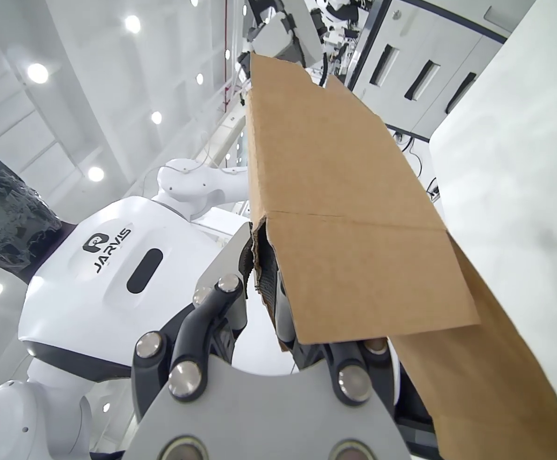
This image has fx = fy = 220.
Is the separation between the spot at pixel 209,313 and the camera under 100 millimeters? True or false?
Answer: True
What's the z-distance of the spot at pixel 180,14 from the camera? No need to be exact.
Answer: ~3765 millimeters
Which object, the spot at pixel 263,6 or the spot at pixel 233,288, has more distance to the camera?
Answer: The spot at pixel 263,6
Of the spot at pixel 71,17 and the spot at pixel 406,300, is the latter farther from the camera? True or false?
Answer: False
Is the spot at pixel 138,325 nearer than 600 millimeters to the camera or not? True or false?
Answer: True
Give me the direct distance from the spot at pixel 263,6 to the spot at pixel 138,325. No need to be exact.
Answer: ~424 millimeters
